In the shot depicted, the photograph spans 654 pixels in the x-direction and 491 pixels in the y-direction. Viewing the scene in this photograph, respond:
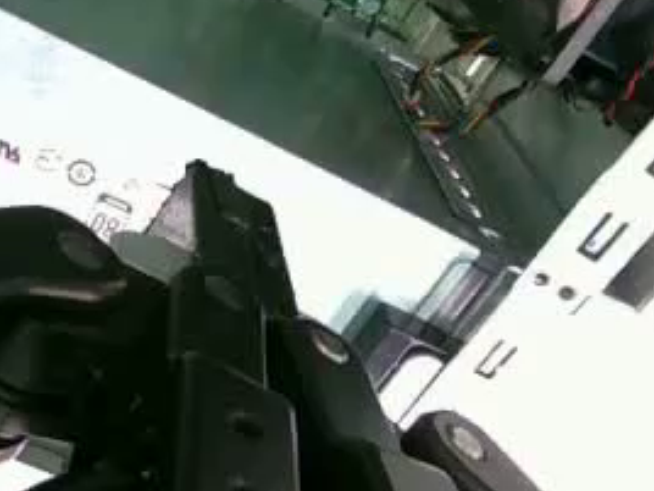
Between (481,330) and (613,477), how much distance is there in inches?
11.73

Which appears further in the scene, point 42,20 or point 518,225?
point 518,225

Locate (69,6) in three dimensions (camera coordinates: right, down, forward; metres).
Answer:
(-0.060, -0.056, 0.223)

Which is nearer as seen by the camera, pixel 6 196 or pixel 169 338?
pixel 169 338

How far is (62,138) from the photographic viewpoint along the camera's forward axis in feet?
0.695

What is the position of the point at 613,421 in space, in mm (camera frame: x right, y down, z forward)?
(131, 83, 480)

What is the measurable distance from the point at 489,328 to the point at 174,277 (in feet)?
0.409

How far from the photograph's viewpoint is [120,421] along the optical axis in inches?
4.33

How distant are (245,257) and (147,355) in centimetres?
3.4

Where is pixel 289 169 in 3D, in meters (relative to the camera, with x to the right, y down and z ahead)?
(-0.009, -0.017, 0.223)

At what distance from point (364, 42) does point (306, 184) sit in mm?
149

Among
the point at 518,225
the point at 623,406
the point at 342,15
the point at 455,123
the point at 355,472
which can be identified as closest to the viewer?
the point at 355,472

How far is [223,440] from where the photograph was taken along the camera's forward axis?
91 millimetres

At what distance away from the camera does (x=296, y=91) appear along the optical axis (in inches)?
10.52

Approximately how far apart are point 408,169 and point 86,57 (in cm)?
9.4

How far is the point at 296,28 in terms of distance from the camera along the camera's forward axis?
1.095 ft

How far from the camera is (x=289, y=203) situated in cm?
22.7

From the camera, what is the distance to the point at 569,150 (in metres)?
0.268

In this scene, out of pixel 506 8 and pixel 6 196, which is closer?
pixel 6 196

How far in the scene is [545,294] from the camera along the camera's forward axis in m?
0.231

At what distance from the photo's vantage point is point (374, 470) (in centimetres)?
10.1

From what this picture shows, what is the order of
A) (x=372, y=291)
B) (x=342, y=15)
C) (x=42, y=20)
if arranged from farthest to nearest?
(x=342, y=15) → (x=372, y=291) → (x=42, y=20)
